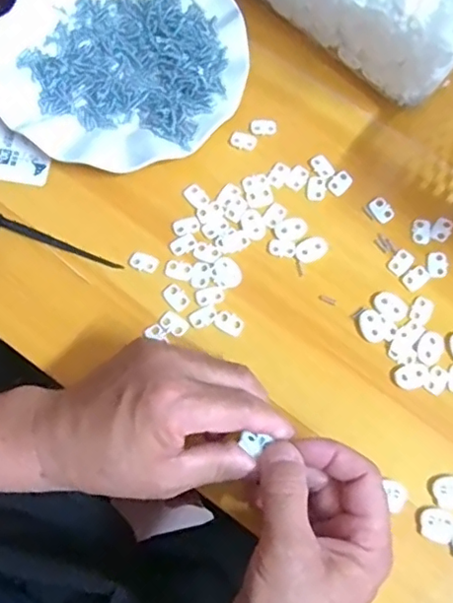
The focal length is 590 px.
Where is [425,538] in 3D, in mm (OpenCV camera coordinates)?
(125, 149, 363)

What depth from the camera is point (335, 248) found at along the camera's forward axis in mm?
421

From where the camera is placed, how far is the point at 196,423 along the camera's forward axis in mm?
293

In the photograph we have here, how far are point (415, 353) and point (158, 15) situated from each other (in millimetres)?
320

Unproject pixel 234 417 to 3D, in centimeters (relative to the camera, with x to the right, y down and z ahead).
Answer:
(0.4, 6.0, 30.3)

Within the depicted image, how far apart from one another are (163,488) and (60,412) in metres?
0.069

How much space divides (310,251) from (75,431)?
20.8cm

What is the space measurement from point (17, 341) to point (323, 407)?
0.211 metres

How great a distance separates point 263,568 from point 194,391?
92mm

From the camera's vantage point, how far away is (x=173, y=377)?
29.4 cm

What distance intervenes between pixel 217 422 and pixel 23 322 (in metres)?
0.174

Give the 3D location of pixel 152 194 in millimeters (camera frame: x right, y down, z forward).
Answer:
(-54, -78, 430)

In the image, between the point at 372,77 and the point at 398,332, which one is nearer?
the point at 398,332

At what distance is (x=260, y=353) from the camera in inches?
15.66

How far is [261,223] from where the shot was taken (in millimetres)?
424

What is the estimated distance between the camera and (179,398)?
0.950 ft

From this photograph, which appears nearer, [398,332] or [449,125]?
[398,332]

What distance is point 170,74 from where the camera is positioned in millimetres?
446

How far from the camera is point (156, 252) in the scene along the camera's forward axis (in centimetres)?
41.5

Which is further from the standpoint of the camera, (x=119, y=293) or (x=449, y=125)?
(x=449, y=125)

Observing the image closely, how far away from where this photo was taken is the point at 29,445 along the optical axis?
305 mm
